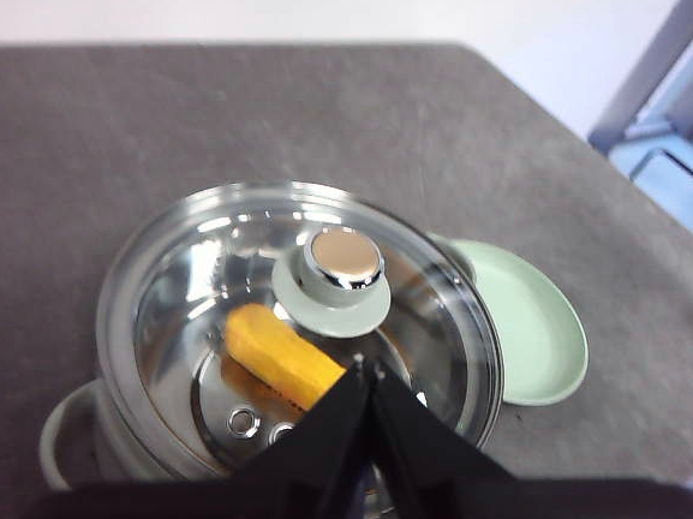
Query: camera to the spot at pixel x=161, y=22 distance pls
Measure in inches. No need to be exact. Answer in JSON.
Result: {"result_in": 29}
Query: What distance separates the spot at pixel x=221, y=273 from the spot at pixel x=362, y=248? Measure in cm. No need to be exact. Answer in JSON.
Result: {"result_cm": 14}
